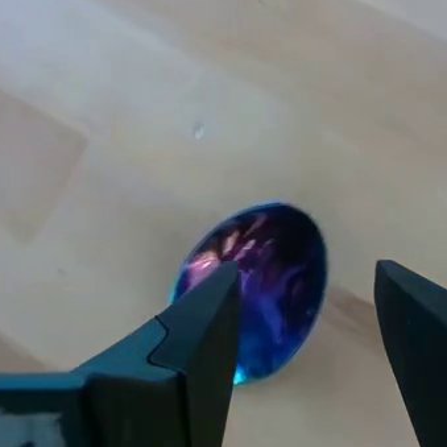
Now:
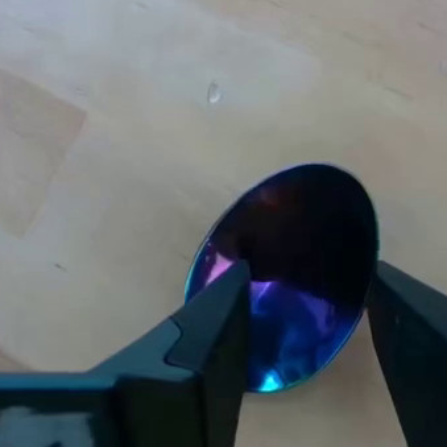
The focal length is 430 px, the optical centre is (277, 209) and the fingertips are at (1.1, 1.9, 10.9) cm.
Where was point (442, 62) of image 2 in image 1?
[390, 113]
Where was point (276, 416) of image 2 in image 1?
[243, 407]
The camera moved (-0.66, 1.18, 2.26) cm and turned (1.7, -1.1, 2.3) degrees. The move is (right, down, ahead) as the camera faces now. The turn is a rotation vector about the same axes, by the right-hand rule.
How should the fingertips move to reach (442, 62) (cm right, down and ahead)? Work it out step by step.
Same point in image 1: (390, 113)
Lens distortion: small
Corrected for the turn = (390, 113) rotated by (-1.7, 1.1, -2.3) degrees = (394, 121)
Disparity in y = 121 - 62 = 59 px
Pixels from centre = 121 - 209 = -88 px
Depth = (focal length × move down - pixels from centre × move ahead) / disparity = (430 × 1.18 - (-88) × 2.26) / 59 = (507.4 - (-198.88)) / 59 = 706.28 / 59 = 12.0 cm
Right of the camera = (x - centre x) × depth / focal length = (442 - 277) × 12.0 / 430 = 4.6 cm
Down from the camera = (y - centre y) × depth / focal length = (62 - 209) × 12.0 / 430 = -4.1 cm
From the fingertips = (right, down, depth) - fingertips = (4.6, -4.1, 12.0) - (1.1, 1.9, 10.9) = (3.5, -6.0, 1.1) cm
Between the fingers? no
